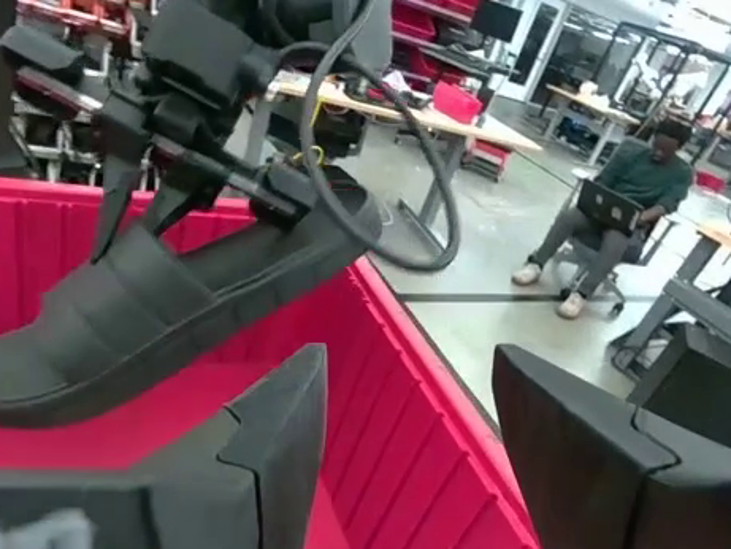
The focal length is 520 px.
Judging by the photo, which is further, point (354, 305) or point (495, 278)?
point (495, 278)

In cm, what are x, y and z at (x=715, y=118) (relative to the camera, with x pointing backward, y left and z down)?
(-506.7, -344.8, -153.8)

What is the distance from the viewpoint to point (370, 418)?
1.368ft

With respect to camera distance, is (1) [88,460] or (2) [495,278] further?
(2) [495,278]

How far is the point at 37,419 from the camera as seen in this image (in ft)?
0.840

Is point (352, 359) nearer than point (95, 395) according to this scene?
No

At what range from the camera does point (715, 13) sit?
4.890 metres

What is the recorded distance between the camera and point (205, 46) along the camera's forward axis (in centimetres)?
25.1

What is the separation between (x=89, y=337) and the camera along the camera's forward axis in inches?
9.83

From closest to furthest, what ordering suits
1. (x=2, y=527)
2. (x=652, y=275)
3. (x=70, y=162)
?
1. (x=2, y=527)
2. (x=70, y=162)
3. (x=652, y=275)

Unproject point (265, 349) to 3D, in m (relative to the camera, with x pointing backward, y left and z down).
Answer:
(-0.587, 0.115, 0.086)

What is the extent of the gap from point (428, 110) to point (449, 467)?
8.135 feet

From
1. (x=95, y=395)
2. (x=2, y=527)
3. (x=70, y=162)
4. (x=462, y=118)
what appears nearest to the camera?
(x=2, y=527)

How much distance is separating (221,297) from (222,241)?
0.057 meters

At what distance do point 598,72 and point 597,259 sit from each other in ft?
11.194

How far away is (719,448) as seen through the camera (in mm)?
63

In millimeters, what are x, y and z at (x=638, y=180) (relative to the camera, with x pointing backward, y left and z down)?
(-2741, -1449, -501)

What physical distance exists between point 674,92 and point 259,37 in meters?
6.020

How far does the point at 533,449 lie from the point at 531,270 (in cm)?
310.1

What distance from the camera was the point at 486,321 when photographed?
8.380 feet

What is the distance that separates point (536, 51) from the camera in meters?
5.385

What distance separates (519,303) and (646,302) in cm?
105.4

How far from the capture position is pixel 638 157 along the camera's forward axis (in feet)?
9.104
